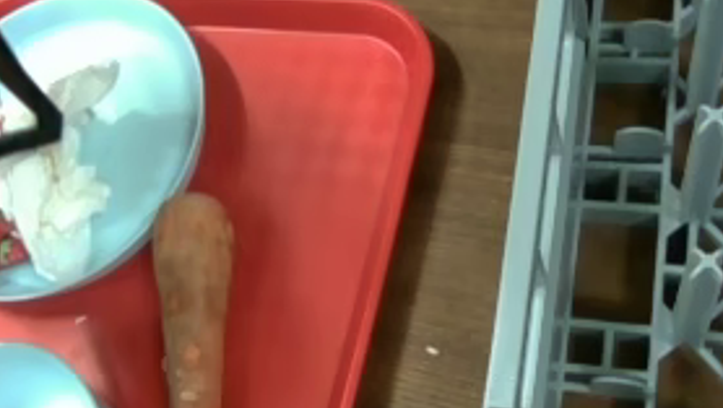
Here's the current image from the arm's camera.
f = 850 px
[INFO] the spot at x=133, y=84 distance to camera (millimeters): 464
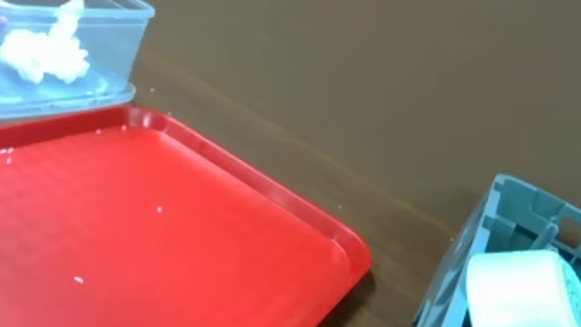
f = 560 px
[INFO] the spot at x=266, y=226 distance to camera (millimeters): 495
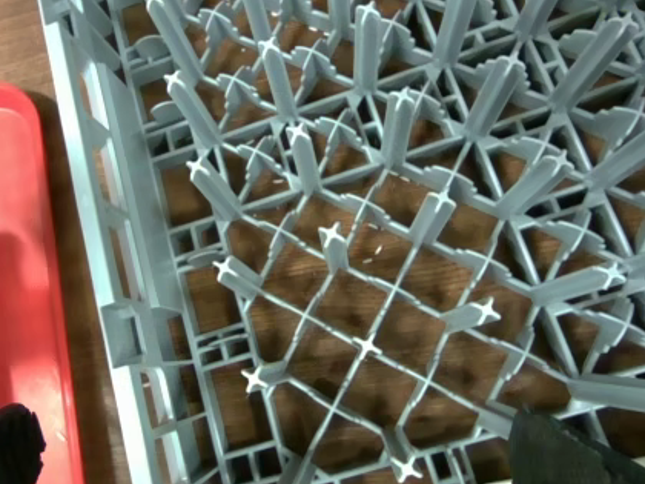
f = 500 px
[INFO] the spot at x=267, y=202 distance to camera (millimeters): 313
